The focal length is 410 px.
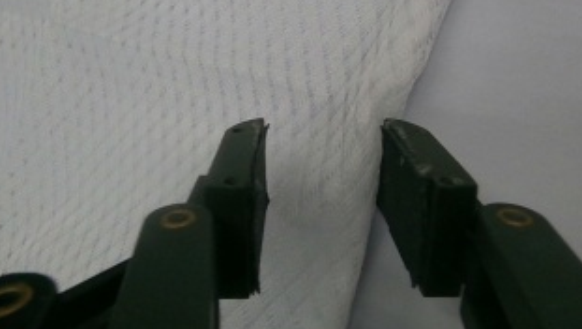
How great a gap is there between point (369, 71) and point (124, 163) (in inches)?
3.82

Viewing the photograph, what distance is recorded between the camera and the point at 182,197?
12.3 centimetres

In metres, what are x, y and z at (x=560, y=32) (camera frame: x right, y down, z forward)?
(0.066, -0.032, 0.096)

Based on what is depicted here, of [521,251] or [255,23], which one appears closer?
[521,251]

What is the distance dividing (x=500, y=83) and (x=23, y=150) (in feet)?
0.593

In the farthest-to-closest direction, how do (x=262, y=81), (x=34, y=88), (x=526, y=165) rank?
(x=34, y=88) → (x=262, y=81) → (x=526, y=165)

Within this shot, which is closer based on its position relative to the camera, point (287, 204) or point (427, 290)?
point (427, 290)

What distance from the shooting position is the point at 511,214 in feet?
0.227

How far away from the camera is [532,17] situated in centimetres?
9.9

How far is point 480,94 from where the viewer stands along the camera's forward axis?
0.102 meters

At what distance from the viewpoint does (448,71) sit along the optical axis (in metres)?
0.106

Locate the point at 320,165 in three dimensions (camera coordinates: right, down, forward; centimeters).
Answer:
(0.7, 0.0, 9.9)

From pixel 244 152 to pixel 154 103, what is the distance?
0.077 metres

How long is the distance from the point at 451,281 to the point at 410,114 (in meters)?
0.038

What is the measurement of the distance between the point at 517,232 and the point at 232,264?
49 mm

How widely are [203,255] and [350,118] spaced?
2.03 inches

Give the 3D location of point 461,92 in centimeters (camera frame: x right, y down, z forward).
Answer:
(4.4, -1.9, 10.4)

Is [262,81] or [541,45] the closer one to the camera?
[541,45]

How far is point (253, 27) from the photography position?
0.449 feet

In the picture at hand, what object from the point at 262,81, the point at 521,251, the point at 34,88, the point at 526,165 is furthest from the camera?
the point at 34,88

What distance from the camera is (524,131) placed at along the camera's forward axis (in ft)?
0.315

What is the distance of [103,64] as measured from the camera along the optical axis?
160 mm

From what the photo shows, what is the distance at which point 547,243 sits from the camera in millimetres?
62
